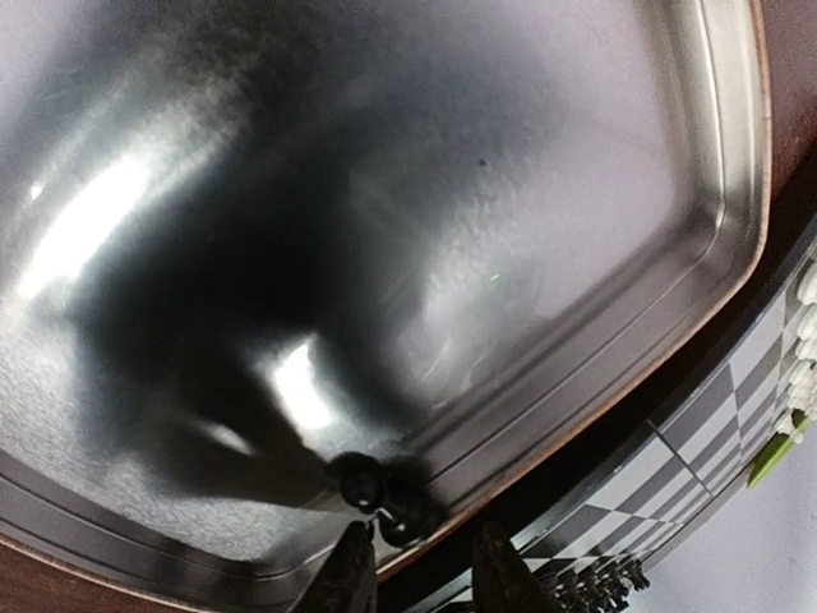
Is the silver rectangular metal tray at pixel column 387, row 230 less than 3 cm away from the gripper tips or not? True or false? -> false
